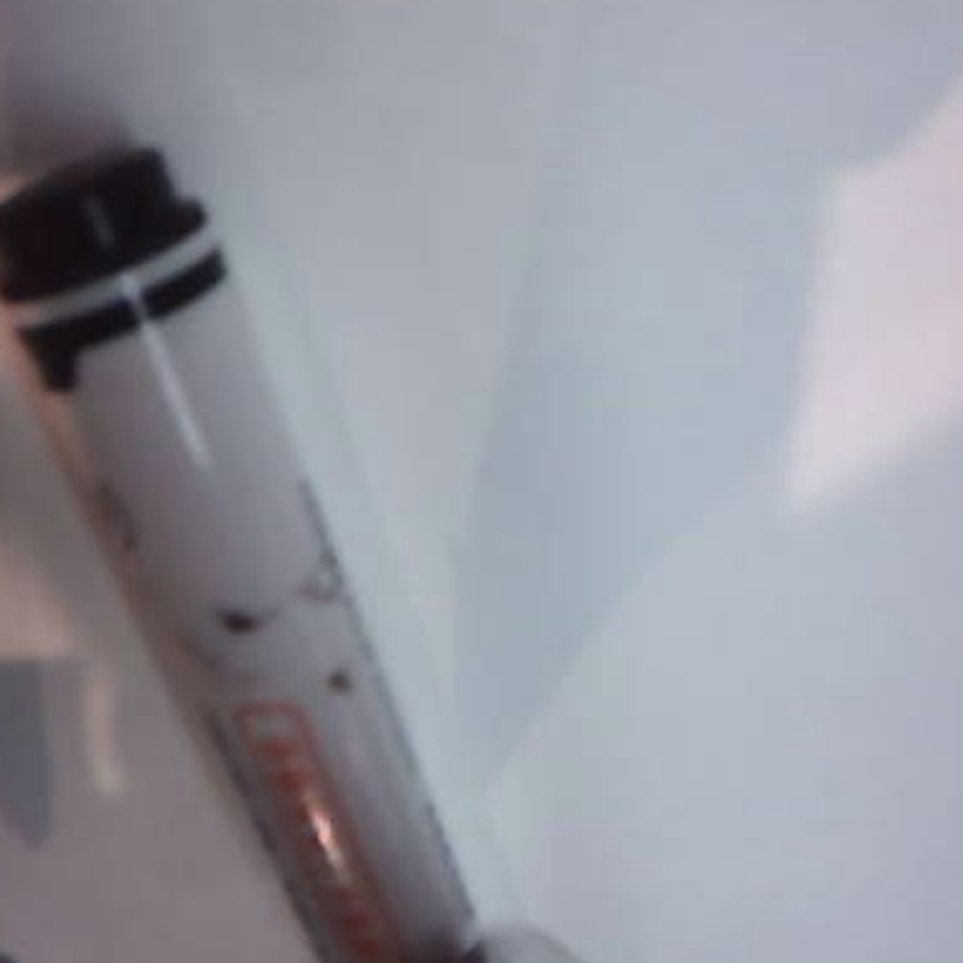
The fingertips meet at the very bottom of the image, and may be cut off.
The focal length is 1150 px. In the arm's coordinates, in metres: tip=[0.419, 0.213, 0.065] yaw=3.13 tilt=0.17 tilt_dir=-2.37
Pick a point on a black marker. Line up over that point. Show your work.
Black marker: at (209, 588)
Where the gripper would land: (241, 801)
Gap right in the image: about -0.001 m
Gap up in the image: about 0.029 m
Image right, in the arm's axes = (cos(yaw), sin(yaw)) = (cos(3.13), sin(3.13)) = (-1.000, 0.012)
Image up, in the arm's axes = (-sin(yaw), cos(yaw)) = (-0.012, -1.000)
Move = gap right * image right + gap up * image up = -0.001 * (-1.000, 0.012) + 0.029 * (-0.012, -1.000) = (0.001, -0.029) m
Goal = tip + move = (0.419, 0.213) + (0.001, -0.029) = (0.420, 0.184) m
Distance to move = sqrt(0.001^2 + (-0.029)^2) = 0.029 m
Lined up before the move (within 0.02 m)? 0.029 >= 0.02, so no
